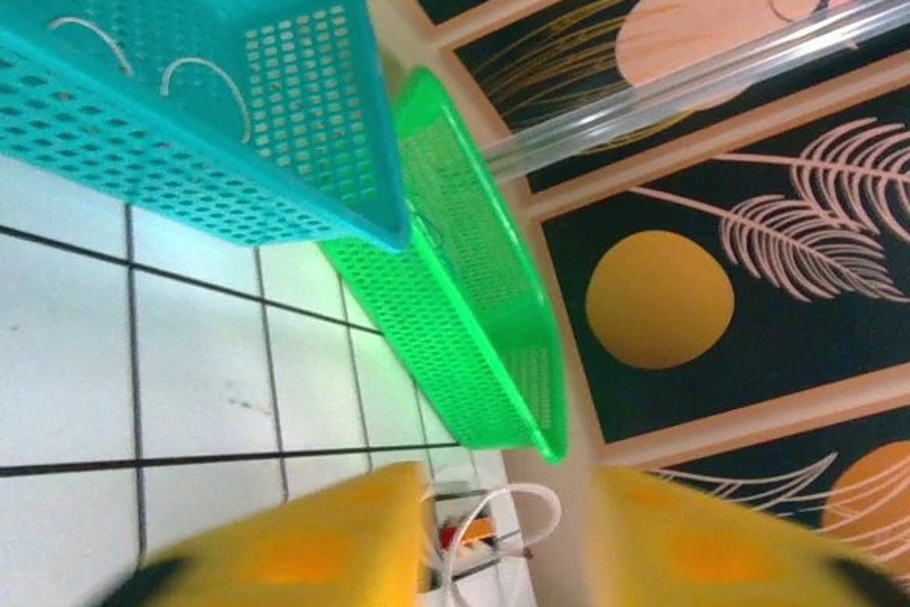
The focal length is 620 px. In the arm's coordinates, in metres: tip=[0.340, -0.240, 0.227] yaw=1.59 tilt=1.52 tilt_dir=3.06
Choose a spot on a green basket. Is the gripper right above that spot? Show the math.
Green basket: pixel (461, 308)
Going straight down, the gripper lands: left of the image
Error right in the image ≈ 0.175 m
Error up in the image ≈ 0.323 m
Image right, in the arm's axes = (cos(yaw), sin(yaw)) = (cos(1.59), sin(1.59)) = (-0.019, 1.000)
Image up, in the arm's axes = (-sin(yaw), cos(yaw)) = (-1.000, -0.019)
Move = error right × image right + error up × image up = 0.175 × (-0.019, 1.000) + 0.323 × (-1.000, -0.019) = (-0.326, 0.169) m
Target = tip + move = (0.340, -0.240) + (-0.326, 0.169) = (0.014, -0.071) m
Length of the move = √((-0.326)² + 0.169²) = 0.367 m
Lined up (within 0.02 m)? 0.367 ≥ 0.02, so no
